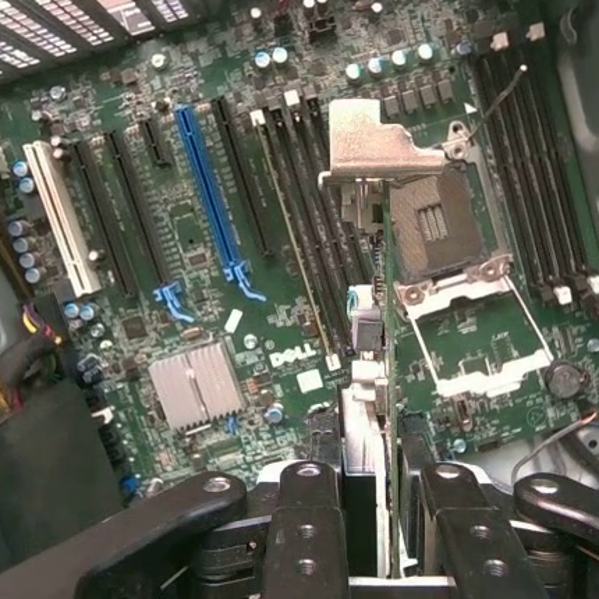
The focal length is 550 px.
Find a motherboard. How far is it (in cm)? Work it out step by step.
Pixel: (179, 229)
Opposite edges: (63, 315), (573, 151)
Size in pixels = √((573 − 63)² + (315 − 151)²) = 536 px
Physical size ≈ 30.5 cm
Depth = focal length × physical size ÷ size in pixels = 550 × 30.5 ÷ 536 = 31.3 cm
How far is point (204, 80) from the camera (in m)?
0.30
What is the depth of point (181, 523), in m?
0.09
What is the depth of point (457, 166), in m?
0.31
